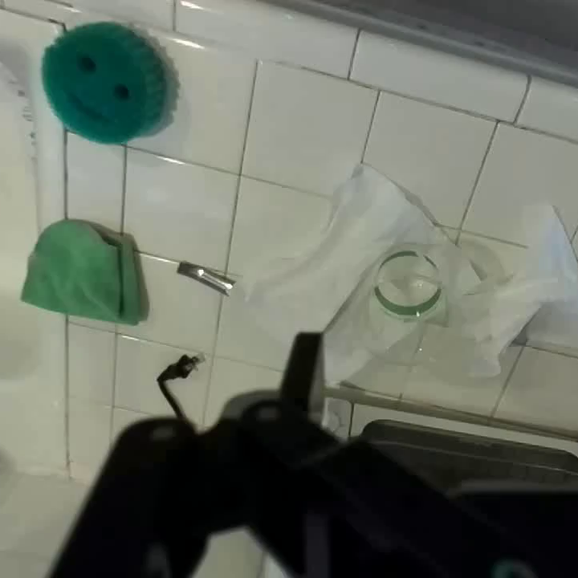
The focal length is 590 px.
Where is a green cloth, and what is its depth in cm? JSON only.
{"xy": [83, 274], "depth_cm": 60.8}
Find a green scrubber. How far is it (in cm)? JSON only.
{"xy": [103, 83], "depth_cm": 50.2}
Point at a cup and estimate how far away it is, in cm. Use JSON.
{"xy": [408, 284], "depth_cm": 61.8}
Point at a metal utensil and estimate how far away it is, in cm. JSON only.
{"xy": [205, 278], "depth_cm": 62.7}
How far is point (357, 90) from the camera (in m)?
0.530
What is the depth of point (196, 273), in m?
0.625
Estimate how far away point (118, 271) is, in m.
0.611
